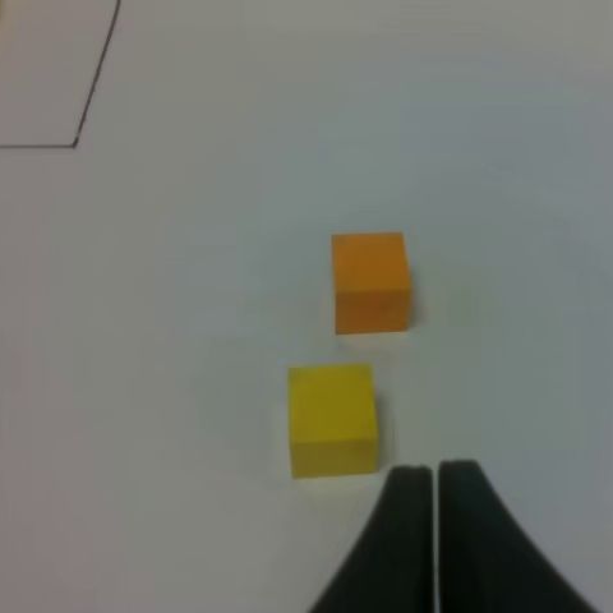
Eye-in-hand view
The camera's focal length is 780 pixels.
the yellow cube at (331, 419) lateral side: Left.
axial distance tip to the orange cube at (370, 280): 28.5 centimeters.
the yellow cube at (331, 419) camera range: 35.7 centimeters.
